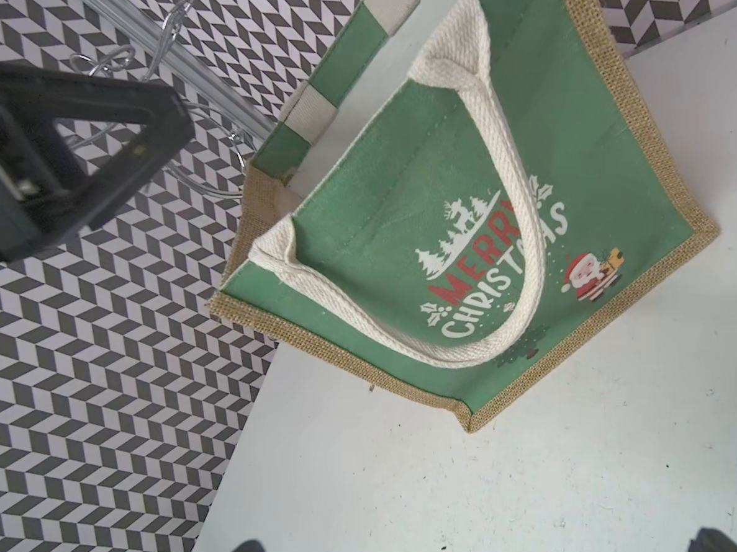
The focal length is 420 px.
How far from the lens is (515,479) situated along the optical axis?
30.3cm

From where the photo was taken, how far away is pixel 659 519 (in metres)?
0.21

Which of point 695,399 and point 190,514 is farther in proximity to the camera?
point 190,514

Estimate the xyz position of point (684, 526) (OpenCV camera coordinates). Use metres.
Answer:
(0.185, 0.137, 0.203)

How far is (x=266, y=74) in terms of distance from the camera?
0.76 metres

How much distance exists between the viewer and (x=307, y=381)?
2.078 ft

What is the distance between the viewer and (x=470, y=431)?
35.8 centimetres

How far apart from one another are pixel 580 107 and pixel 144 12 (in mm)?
777

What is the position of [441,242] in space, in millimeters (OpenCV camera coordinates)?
(44, -17, 237)

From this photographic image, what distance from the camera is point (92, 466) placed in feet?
2.23

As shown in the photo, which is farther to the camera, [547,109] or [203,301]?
[203,301]

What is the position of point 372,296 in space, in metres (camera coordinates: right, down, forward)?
(0.005, 0.012, 0.247)

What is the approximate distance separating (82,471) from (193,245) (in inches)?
14.20

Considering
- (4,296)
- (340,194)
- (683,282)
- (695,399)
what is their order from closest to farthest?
(340,194) → (695,399) → (683,282) → (4,296)

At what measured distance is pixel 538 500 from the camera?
28.0cm

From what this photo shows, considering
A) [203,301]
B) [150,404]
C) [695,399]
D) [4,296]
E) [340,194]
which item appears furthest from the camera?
[203,301]

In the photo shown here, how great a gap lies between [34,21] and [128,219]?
0.27 meters

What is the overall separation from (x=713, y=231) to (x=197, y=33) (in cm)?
77.5

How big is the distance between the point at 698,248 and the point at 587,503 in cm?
19.6

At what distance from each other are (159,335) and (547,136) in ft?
2.30

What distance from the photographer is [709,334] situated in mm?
245

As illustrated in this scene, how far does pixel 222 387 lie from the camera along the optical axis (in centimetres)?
80.0
